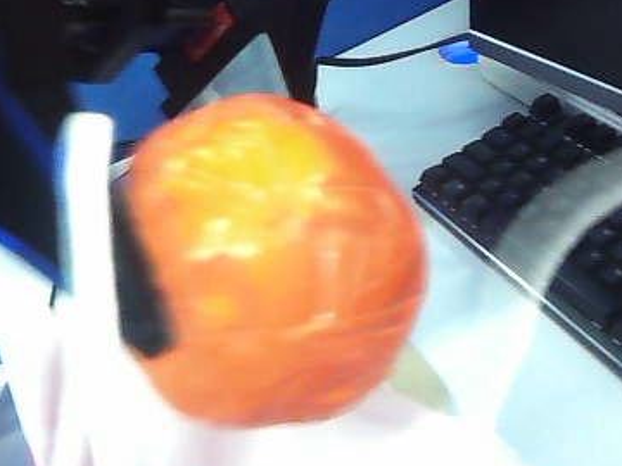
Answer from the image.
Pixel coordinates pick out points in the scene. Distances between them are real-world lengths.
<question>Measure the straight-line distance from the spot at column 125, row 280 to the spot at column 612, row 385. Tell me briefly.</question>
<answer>About 42.9 cm apart.</answer>
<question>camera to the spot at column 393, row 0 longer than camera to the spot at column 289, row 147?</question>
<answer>yes</answer>
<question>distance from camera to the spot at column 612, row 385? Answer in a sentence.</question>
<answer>The depth is 50.6 cm.</answer>
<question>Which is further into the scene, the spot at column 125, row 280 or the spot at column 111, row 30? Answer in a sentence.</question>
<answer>The spot at column 111, row 30 is deeper.</answer>
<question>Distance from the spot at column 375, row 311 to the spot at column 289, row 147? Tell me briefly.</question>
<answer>Roughly 3.6 cm.</answer>
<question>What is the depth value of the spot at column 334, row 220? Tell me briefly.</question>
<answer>14.9 cm, roughly.</answer>
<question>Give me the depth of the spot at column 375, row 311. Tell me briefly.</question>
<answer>Approximately 15.3 cm.</answer>
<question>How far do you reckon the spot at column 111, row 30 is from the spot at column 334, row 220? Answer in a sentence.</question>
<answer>That's roughly 8.2 cm.</answer>
